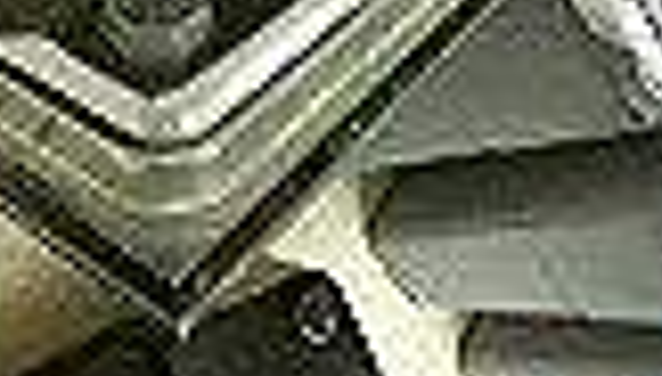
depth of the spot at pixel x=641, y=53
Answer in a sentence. Its depth is about 69.3 cm.
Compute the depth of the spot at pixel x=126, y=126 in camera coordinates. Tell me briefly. About 32.7 cm from the camera.
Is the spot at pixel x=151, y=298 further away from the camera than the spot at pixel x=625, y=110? Nope
